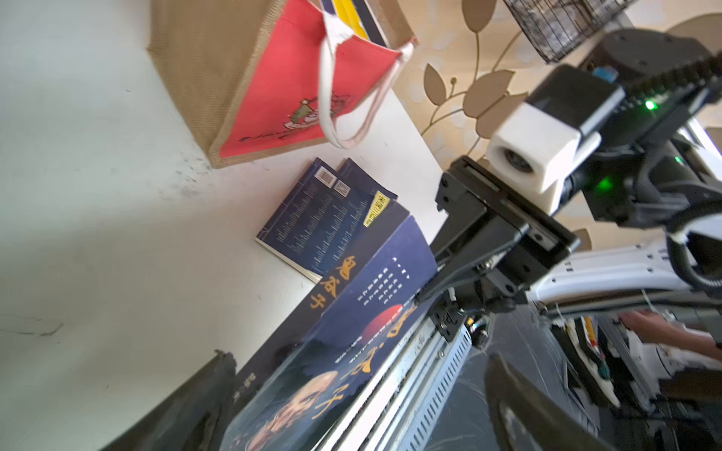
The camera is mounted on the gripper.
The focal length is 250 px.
Suppose the camera sits at the origin with axes x right, y down, z forward. Where, in centimeters, is the dark book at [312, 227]?
Answer: -7.4, 0.5, 39.0
